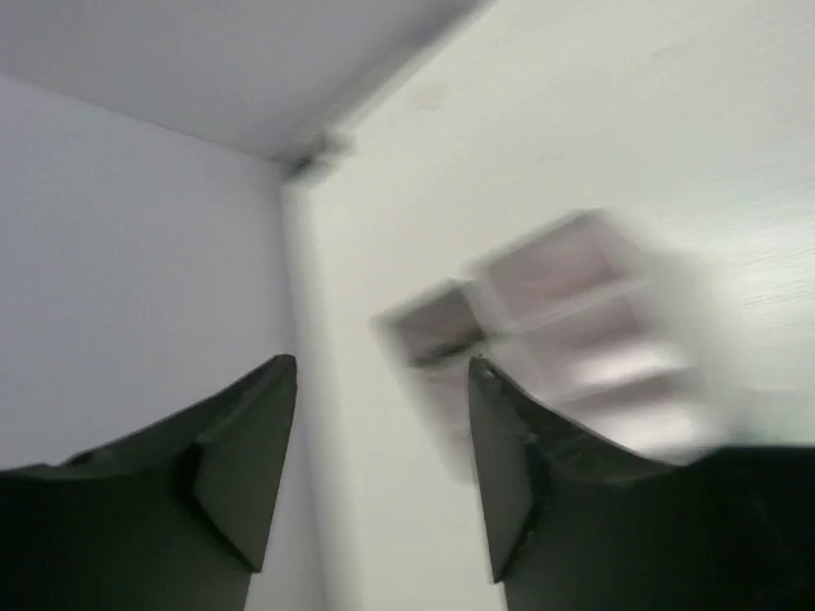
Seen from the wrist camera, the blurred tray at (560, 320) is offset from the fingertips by 0.120 m to the right.
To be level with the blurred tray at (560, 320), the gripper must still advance 0.138 m.
